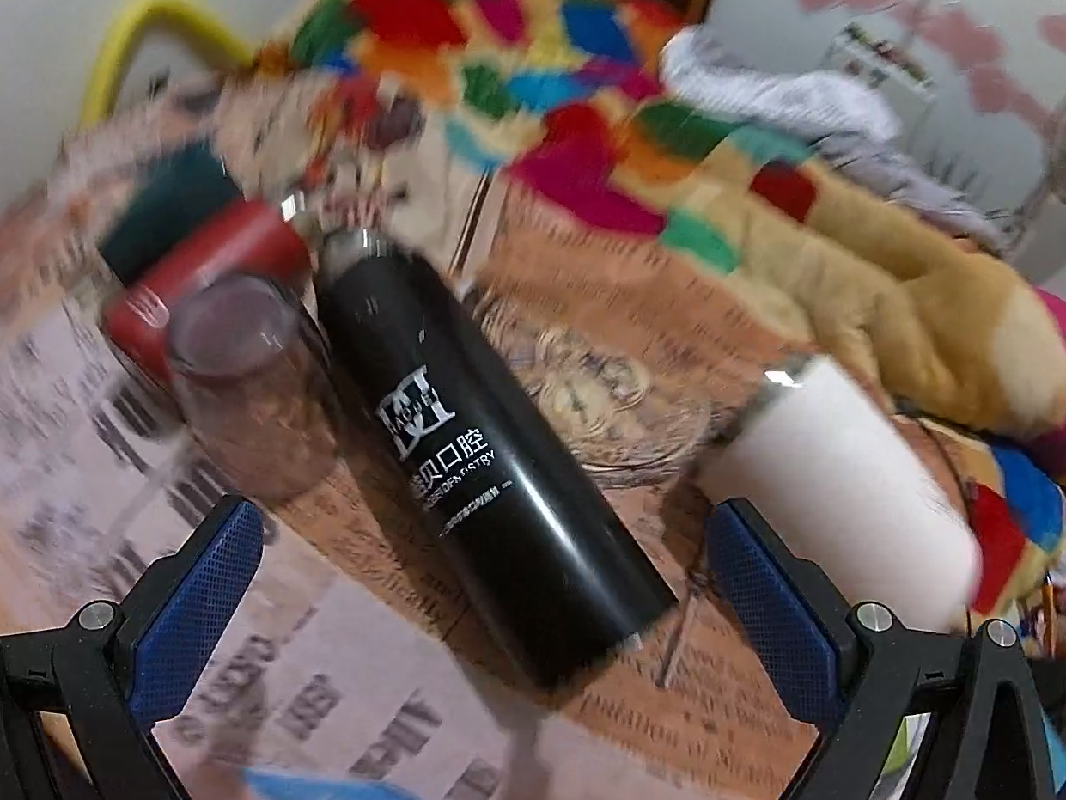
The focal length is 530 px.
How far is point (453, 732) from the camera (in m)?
0.171
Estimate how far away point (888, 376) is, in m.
0.416
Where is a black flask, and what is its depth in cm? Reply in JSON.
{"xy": [551, 568], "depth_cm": 15.8}
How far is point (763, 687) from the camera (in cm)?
18.1
